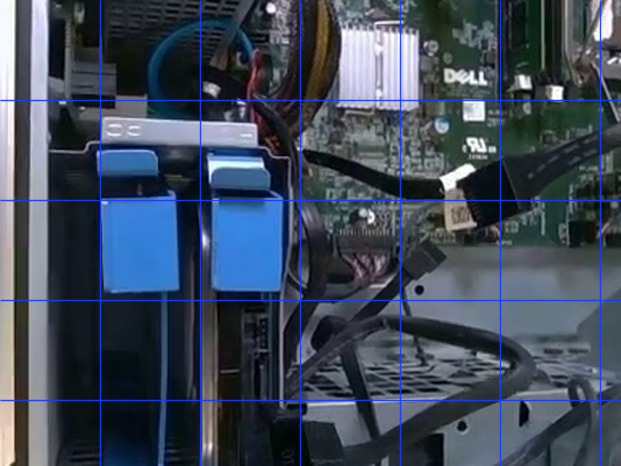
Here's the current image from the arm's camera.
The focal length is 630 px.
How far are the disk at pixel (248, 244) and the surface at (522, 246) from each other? My estimate is 22.9 cm.
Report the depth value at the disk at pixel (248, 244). The depth is 17.7 cm.
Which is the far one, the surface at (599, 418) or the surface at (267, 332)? Probably the surface at (599, 418).
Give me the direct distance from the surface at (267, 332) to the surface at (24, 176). The distance is about 8.0 cm.
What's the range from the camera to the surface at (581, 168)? Depth: 37.6 cm.
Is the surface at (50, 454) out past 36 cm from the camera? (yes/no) no
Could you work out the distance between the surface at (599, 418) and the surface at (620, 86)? Roughly 21.6 cm in a straight line.
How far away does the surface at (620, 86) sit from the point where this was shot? It's roughly 38.2 cm from the lens.
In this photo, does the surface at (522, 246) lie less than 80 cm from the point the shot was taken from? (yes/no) yes
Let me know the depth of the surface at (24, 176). Roughly 14.9 cm from the viewpoint.
